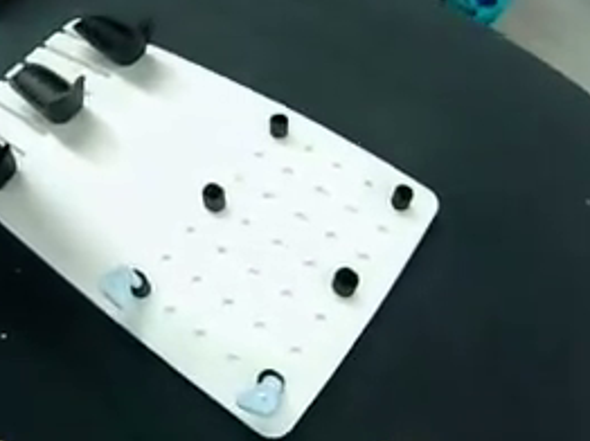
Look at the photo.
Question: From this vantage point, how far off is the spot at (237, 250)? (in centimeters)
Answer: Depth: 23.8 cm.

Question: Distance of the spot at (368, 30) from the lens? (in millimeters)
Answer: It's about 344 mm away.

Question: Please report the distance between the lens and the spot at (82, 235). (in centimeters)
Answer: About 23.6 cm.

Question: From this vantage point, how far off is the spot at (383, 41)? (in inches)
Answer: About 13.3 in from the camera.

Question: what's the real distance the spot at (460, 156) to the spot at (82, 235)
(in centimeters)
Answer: Straight line: 23.2 cm.

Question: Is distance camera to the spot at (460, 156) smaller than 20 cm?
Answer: No

